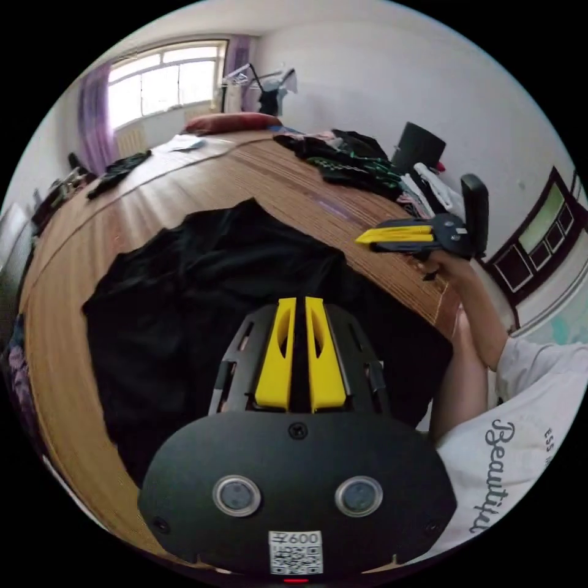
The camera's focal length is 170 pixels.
> Quick one: depth of the point at <422, 416>?
A: 14.7 cm B: 25.6 cm C: 8.5 cm D: 4.9 cm
B
> Which is more close to camera, the point at <229, 235> or the point at <413, 413>?
A: the point at <229, 235> B: the point at <413, 413>
B
> Along the viewing direction, how far away is the point at <405, 360>?
A: 29.1 cm B: 58.9 cm
A
> Report the depth value at the point at <179, 217>.
A: 12.0 cm B: 21.8 cm C: 39.8 cm
C
> Say the depth of the point at <263, 220>.
A: 24.6 cm B: 14.8 cm C: 40.8 cm
C
> Checking: how far is the point at <376, 271> from my camera right now?
A: 164.5 cm B: 40.3 cm C: 81.4 cm
B
> Measure the straight-line distance from the point at <179, 217> to the point at <413, 413>.
A: 161.6 cm B: 74.8 cm
B
